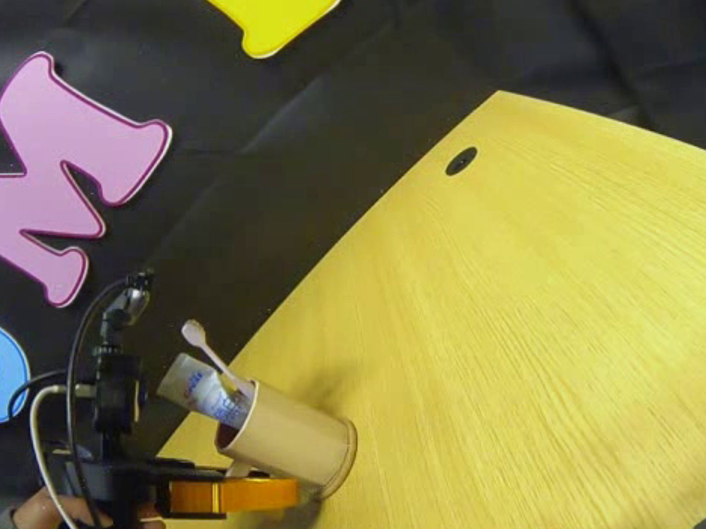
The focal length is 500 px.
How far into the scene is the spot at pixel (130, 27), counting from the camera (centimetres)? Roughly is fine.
Roughly 54cm from the viewpoint.

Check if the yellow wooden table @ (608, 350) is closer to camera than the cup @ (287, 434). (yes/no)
Yes

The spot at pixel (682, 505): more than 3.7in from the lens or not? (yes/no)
Yes

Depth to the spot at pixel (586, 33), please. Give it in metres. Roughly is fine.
It's 0.58m away.

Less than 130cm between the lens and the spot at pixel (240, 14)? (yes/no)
Yes

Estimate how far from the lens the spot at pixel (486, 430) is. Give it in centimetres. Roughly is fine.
The depth is 27cm.

